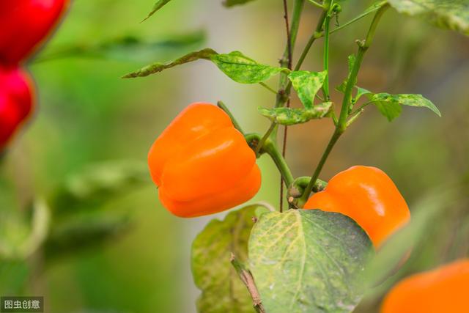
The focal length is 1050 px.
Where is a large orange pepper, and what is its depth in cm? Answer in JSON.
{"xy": [202, 163], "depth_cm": 75.0}
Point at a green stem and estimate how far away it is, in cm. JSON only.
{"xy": [345, 104], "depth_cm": 70.2}
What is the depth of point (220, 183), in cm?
75.3
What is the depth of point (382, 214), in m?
0.722
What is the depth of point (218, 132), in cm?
75.9
